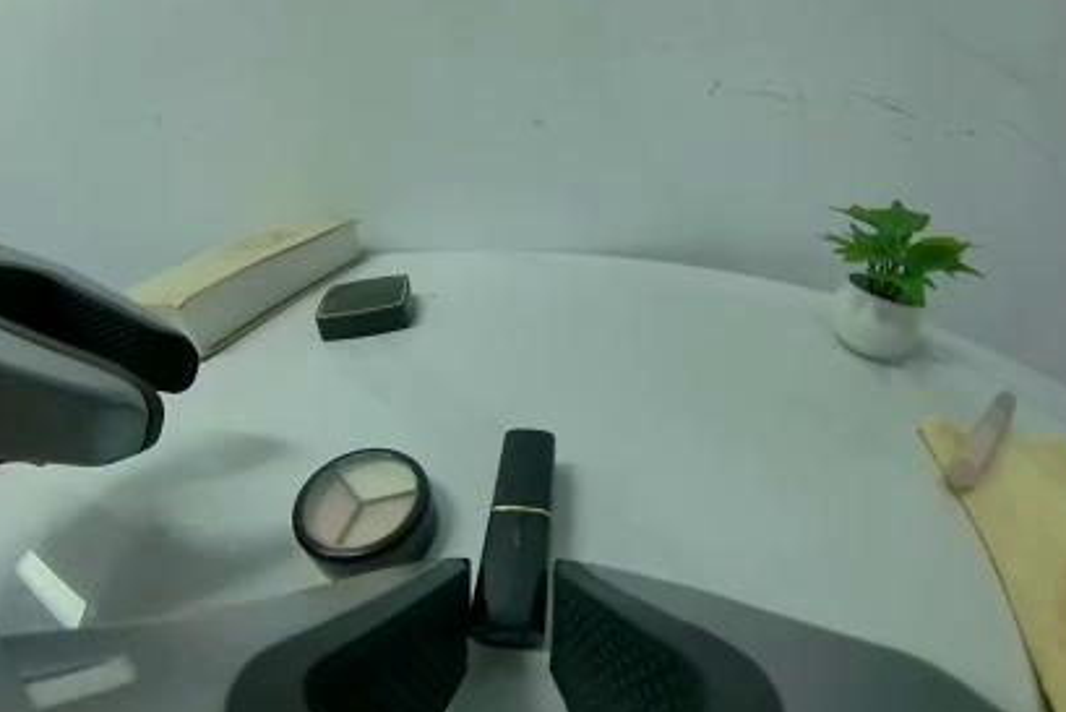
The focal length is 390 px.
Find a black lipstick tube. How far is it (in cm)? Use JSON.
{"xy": [506, 611], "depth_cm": 10.7}
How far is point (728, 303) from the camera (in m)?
0.282
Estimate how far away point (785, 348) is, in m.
0.228
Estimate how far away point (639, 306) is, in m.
0.281
